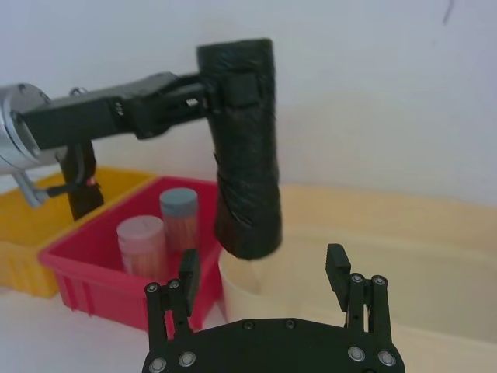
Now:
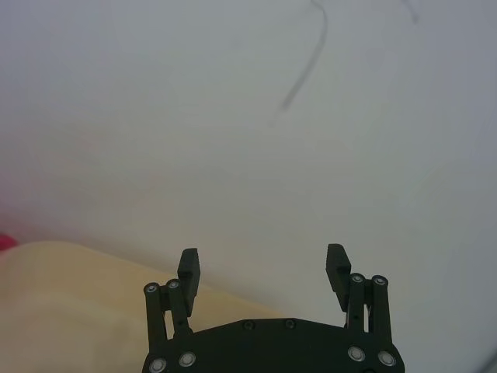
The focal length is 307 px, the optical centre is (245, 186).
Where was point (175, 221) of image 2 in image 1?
[377, 141]
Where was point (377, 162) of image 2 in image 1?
out of view
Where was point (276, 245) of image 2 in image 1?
[470, 135]
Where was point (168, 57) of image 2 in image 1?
[357, 18]
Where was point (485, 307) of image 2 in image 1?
out of view
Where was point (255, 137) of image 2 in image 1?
[435, 51]
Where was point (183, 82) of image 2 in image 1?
[370, 32]
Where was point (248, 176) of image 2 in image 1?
[434, 84]
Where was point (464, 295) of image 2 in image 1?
out of view
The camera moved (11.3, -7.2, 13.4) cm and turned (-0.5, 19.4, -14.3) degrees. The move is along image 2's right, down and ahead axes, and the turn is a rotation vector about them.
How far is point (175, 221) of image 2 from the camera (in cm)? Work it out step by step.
In image 1: (377, 141)
Lens distortion: small
With the camera's turn undone = (377, 141) rotated by (0.5, -19.4, 14.3) degrees = (273, 161)
Disparity in x = 273 - 175 = 98 px
Pixels from centre = 273 - 245 = 28 px
Depth = (focal length × move right - pixels from centre × move ahead) / disparity = (307 × 11.3 - 28 × 13.4) / 98 = (3469.1 - 375.2) / 98 = 3093.9 / 98 = 31.6 cm
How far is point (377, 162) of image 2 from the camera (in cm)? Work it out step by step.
In image 1: out of view, so can't triangulate
Estimated depth ≈ 25.9 cm
